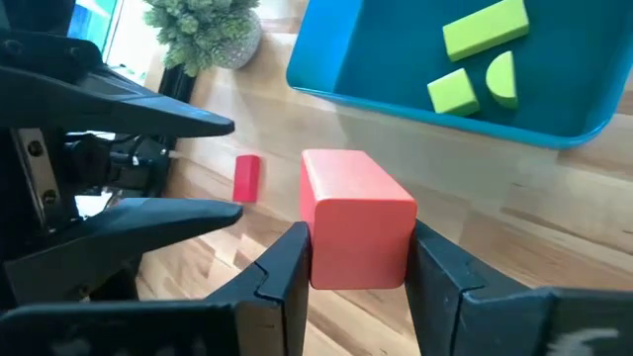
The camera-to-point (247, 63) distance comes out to 45.7cm.
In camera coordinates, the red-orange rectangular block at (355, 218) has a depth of 8.9cm.
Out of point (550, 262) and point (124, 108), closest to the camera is point (124, 108).
